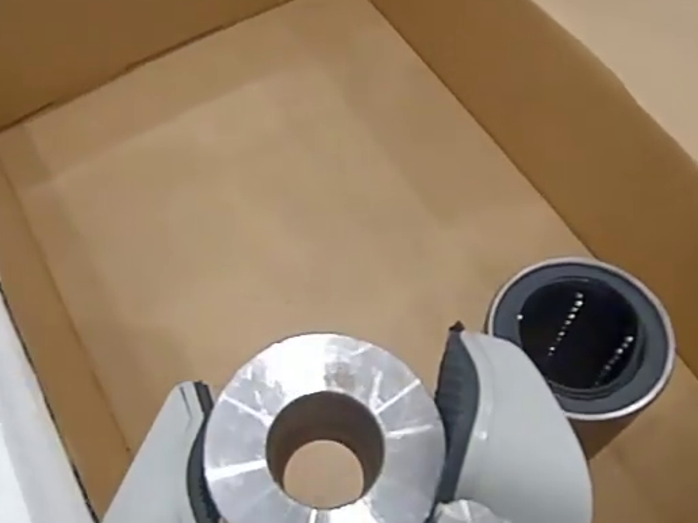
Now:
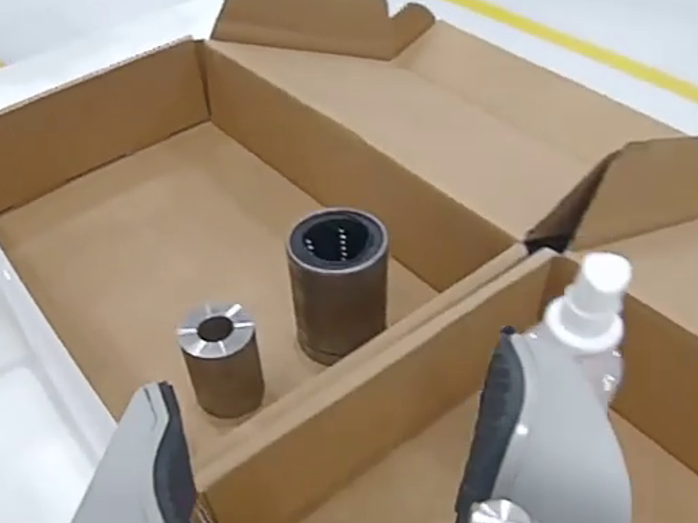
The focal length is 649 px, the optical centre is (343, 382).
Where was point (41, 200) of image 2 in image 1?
[87, 99]
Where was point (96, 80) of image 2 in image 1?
out of view
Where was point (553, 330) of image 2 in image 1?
out of view
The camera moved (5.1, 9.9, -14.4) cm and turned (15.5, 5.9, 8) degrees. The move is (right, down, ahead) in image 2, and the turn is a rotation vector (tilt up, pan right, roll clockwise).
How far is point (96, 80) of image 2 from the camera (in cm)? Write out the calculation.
Match in image 1: out of view, so can't triangulate
Estimated depth ≈ 45.0 cm
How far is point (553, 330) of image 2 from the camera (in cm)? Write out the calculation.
Match in image 1: out of view, so can't triangulate
Estimated depth ≈ 22.3 cm
